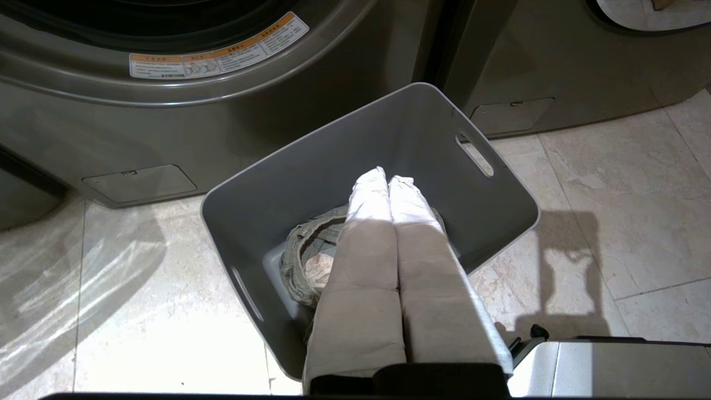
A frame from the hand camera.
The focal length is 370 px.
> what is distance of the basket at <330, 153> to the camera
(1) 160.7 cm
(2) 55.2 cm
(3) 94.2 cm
(2) 55.2 cm
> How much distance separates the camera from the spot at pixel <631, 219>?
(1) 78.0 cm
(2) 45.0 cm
(1) 78.0 cm
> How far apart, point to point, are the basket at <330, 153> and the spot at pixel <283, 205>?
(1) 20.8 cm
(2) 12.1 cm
(2) 12.1 cm
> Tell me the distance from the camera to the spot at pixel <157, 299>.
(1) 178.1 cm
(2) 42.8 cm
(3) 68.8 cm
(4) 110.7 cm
(3) 68.8 cm
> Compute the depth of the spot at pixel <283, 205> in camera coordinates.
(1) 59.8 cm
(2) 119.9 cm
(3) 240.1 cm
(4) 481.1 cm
(1) 59.8 cm
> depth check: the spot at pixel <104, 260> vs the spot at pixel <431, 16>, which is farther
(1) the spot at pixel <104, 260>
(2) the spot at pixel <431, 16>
(1) the spot at pixel <104, 260>
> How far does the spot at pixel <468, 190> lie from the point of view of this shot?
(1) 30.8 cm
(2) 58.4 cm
(2) 58.4 cm
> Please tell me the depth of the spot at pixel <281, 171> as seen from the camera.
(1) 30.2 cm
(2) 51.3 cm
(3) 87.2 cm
(2) 51.3 cm
